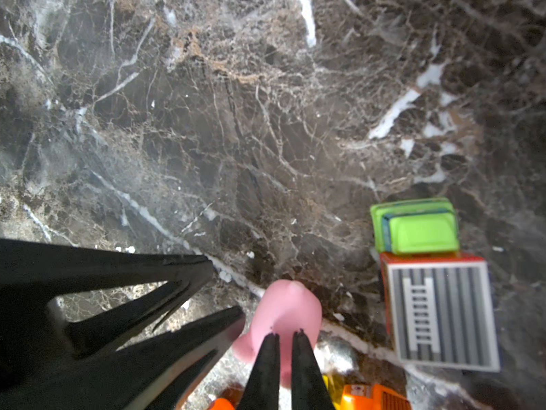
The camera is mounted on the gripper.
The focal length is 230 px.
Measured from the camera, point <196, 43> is 14.6 centimeters away.
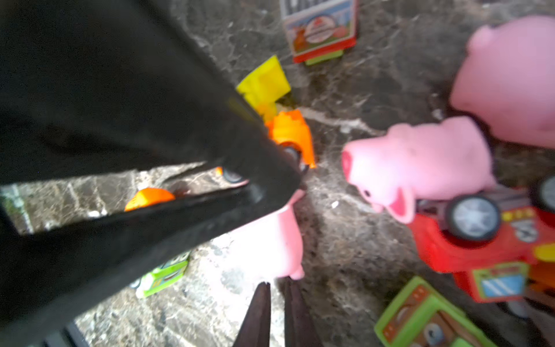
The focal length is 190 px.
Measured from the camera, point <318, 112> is 10.3 centimeters away.
